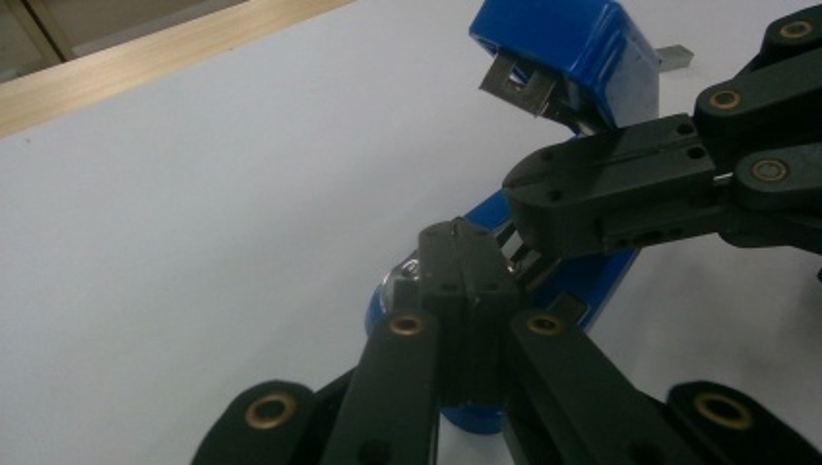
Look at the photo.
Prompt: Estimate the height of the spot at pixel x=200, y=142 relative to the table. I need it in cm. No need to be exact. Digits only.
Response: 0

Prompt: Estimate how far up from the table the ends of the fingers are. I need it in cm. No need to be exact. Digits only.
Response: 4

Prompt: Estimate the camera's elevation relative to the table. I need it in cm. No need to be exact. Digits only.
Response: 13

